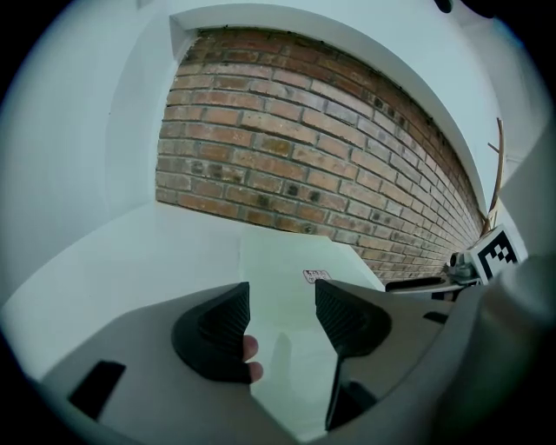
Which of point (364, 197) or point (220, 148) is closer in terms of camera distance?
point (220, 148)

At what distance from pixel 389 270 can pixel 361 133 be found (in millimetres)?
719

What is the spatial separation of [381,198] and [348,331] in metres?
0.548

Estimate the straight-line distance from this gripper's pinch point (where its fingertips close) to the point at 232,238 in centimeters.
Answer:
28.5

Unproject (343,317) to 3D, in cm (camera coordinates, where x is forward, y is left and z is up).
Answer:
(6.0, -3.7, -5.6)

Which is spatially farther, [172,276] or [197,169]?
[197,169]

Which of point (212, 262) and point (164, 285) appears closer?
point (164, 285)

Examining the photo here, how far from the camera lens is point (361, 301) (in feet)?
0.171

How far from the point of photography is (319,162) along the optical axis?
15.12 inches

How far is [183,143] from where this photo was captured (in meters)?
0.333

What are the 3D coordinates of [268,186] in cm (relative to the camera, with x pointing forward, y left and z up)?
(40.3, 3.2, 10.5)

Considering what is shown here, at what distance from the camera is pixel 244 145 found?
355 mm

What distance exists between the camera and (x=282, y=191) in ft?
1.349

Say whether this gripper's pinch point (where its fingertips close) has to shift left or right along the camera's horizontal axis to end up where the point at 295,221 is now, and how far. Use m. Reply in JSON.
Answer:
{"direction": "right", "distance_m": 0.050}

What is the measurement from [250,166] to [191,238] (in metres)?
0.266

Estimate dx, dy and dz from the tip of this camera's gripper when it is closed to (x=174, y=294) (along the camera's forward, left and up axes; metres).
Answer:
(0.064, 0.191, -0.077)

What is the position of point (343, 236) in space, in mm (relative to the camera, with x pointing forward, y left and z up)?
(484, -253, -68)

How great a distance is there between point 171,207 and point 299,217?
0.457 m

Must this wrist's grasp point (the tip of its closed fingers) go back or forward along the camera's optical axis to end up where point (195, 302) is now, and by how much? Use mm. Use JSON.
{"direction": "back", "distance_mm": 59}

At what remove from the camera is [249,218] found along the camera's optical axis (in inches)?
17.21

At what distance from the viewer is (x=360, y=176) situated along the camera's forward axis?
1.328 ft

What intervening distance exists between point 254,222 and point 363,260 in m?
0.519

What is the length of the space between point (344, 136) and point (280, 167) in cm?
23.6

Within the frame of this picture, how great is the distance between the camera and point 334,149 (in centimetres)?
37.1

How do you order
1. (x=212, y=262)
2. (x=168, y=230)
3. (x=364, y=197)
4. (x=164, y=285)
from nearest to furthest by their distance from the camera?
(x=164, y=285) < (x=212, y=262) < (x=168, y=230) < (x=364, y=197)

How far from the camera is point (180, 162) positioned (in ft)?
1.158

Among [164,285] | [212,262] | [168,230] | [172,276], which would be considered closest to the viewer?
[164,285]
